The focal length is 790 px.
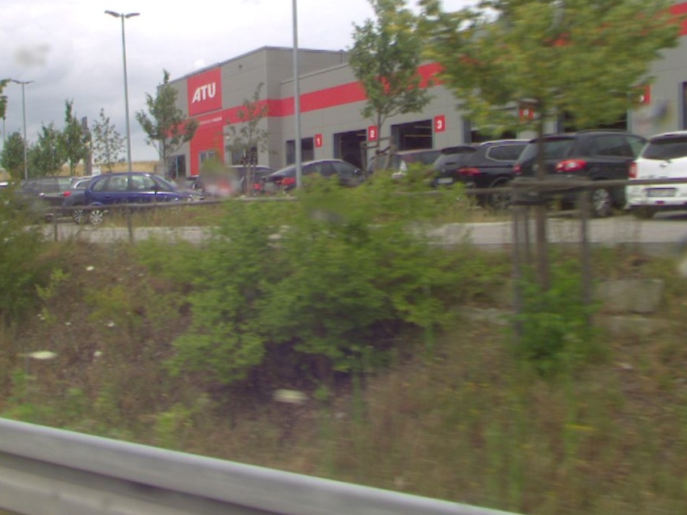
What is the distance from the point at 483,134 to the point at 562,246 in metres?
2.60

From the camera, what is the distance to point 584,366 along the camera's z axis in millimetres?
8405

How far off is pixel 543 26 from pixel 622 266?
369cm

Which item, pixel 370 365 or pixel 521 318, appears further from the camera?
pixel 370 365

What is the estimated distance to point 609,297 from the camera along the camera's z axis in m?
9.32

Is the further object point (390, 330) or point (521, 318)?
point (390, 330)

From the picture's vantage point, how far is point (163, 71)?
92.3 ft

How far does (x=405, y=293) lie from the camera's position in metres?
9.46

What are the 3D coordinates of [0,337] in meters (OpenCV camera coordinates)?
(-5.26, 1.19, 11.63)

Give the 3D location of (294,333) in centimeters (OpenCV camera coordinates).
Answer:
(-56, 82, 890)

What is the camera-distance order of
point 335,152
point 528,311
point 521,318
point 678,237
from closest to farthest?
point 521,318 < point 528,311 < point 678,237 < point 335,152

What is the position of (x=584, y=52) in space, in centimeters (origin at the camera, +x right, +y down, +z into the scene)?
(207, -172, 723)

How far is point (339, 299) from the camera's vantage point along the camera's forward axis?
9.07m

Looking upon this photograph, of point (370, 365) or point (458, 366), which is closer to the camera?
point (458, 366)

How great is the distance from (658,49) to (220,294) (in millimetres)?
5247

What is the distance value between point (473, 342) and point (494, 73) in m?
2.89

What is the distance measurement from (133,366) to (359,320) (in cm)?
347

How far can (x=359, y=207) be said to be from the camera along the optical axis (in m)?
9.82

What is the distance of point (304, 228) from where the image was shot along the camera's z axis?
872 cm

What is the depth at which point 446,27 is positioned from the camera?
794cm

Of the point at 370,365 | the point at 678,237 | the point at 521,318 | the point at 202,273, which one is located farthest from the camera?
the point at 678,237

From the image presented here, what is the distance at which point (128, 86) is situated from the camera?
31.3 m

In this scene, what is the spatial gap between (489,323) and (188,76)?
5046 cm
